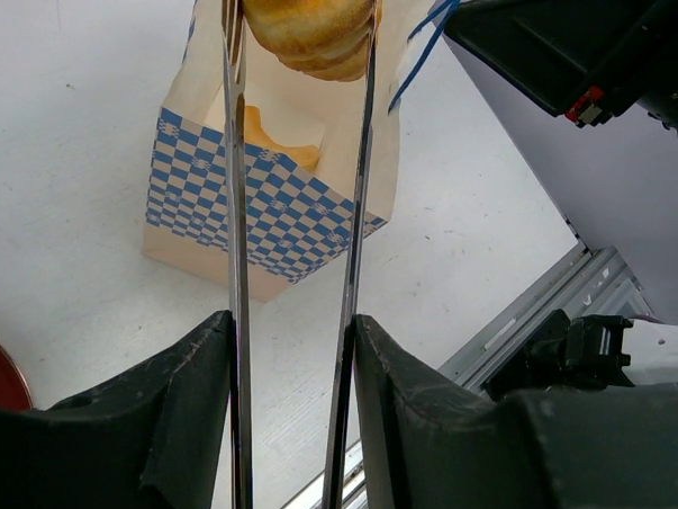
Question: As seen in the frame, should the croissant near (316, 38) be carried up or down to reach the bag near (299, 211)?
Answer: down

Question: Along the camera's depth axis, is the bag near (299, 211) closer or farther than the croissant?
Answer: farther

